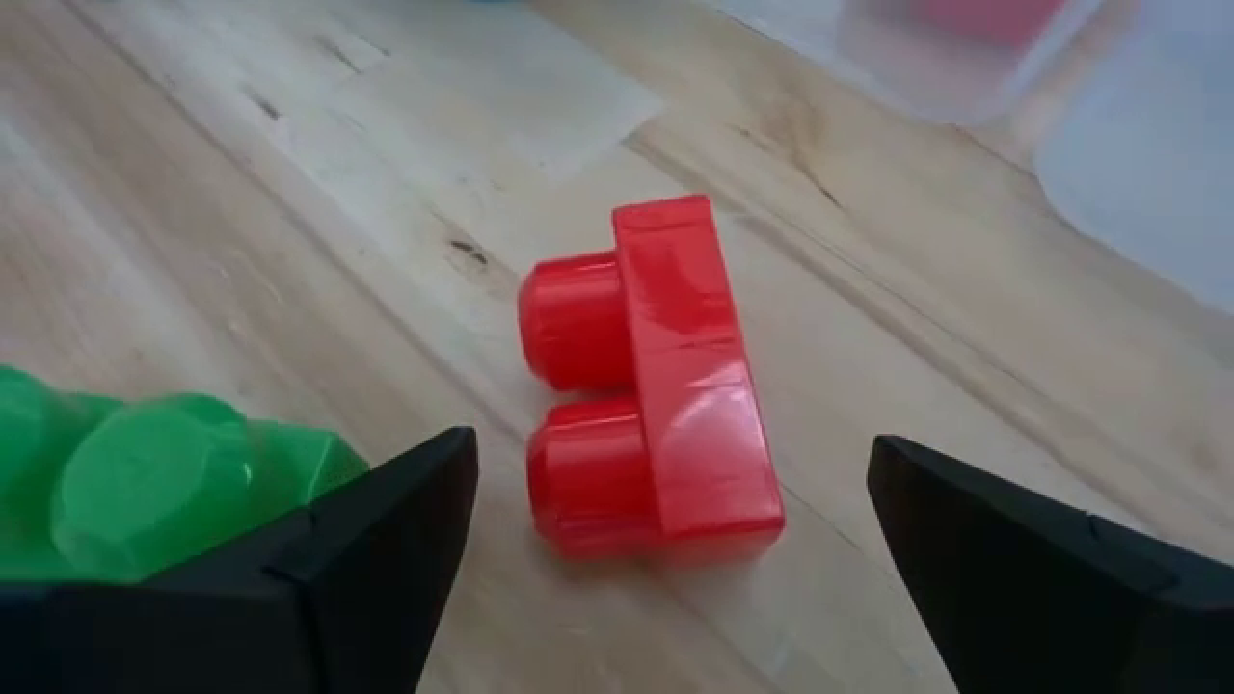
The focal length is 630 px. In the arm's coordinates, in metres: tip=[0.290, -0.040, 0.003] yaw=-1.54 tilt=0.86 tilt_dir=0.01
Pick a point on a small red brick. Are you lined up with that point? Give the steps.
Small red brick: pixel (656, 407)
Where the gripper would land if lowered vertically: (678, 455)
Error right in the picture ≈ -0.005 m
Error up in the picture ≈ 0.003 m
Picture right, in the arm's axes = (cos(yaw), sin(yaw)) = (cos(-1.54), sin(-1.54)) = (0.031, -1.000)
Picture up, in the arm's axes = (-sin(yaw), cos(yaw)) = (1.000, 0.031)
Move = error right · picture right + error up · picture up = -0.005 · (0.031, -1.000) + 0.003 · (1.000, 0.031) = (0.003, 0.005) m
Target = tip + move = (0.290, -0.040) + (0.003, 0.005) = (0.293, -0.035) m
Length of the move = √(0.003² + 0.005²) = 0.006 m
Lined up (within 0.02 m)? 0.006 < 0.02, so yes
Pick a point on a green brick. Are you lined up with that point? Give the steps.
Green brick: pixel (135, 484)
Where the gripper would land if lowered vertically: (678, 455)
Error right in the picture ≈ -0.074 m
Error up in the picture ≈ -0.013 m
Picture right, in the arm's axes = (cos(yaw), sin(yaw)) = (cos(-1.54), sin(-1.54)) = (0.031, -1.000)
Picture up, in the arm's axes = (-sin(yaw), cos(yaw)) = (1.000, 0.031)
Move = error right · picture right + error up · picture up = -0.074 · (0.031, -1.000) + (-0.013) · (1.000, 0.031) = (-0.015, 0.074) m
Target = tip + move = (0.290, -0.040) + (-0.015, 0.074) = (0.275, 0.034) m
Length of the move = √((-0.015)² + 0.074²) = 0.076 m
Lined up (within 0.02 m)? 0.076 ≥ 0.02, so no
